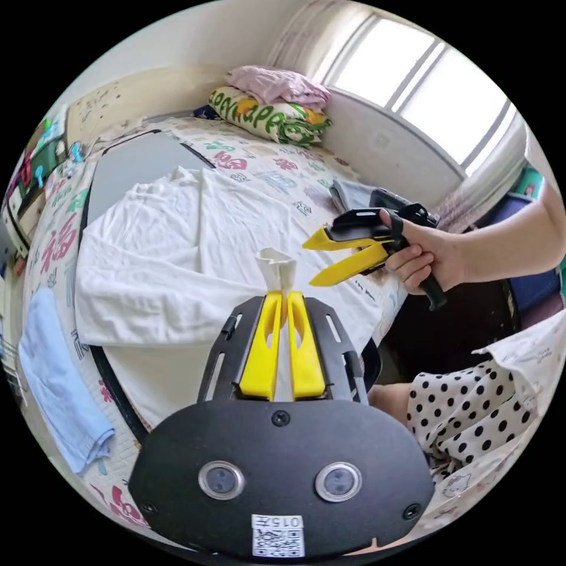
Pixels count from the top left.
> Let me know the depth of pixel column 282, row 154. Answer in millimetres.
Depth: 1133mm.
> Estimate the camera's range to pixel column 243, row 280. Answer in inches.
19.1in from the camera.
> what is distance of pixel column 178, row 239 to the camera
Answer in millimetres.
Its depth is about 468mm.
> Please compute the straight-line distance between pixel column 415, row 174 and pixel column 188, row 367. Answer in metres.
Estimated: 2.126m.
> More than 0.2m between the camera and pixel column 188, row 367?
Yes
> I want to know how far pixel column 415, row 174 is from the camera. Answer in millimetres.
Roughly 1066mm.
